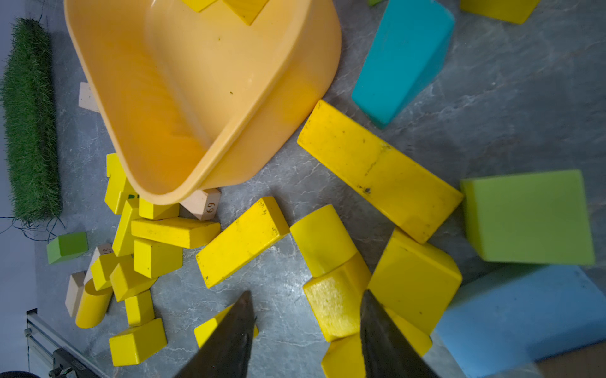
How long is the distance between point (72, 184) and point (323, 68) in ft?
1.540

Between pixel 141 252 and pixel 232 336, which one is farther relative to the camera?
pixel 141 252

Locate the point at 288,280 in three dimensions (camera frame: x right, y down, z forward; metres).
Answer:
(-0.012, 0.067, 0.159)

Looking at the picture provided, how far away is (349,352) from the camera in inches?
4.14

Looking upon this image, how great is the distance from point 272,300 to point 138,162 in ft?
0.436

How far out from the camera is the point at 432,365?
4.60 inches

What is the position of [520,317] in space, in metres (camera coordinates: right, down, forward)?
(0.090, 0.052, 0.089)

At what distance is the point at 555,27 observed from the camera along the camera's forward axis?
9.3cm

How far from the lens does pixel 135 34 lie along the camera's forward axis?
0.701 ft

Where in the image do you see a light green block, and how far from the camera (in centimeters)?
(528, 216), 7.7 centimeters

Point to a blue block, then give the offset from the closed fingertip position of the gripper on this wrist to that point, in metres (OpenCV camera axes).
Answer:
(521, 317), offset (0.090, 0.002, -0.007)

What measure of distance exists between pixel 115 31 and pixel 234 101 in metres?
0.136

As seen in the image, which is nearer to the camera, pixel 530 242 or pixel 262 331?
pixel 530 242

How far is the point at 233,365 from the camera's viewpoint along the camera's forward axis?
0.079 m

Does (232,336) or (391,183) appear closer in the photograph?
(232,336)

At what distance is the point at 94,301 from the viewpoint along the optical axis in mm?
271

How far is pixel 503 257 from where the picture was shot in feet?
0.264

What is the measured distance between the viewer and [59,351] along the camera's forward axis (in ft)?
1.253

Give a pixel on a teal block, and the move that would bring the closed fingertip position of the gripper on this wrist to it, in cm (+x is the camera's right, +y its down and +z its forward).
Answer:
[403, 55], offset (4.5, -10.5, 0.2)

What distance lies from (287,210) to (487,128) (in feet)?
0.406
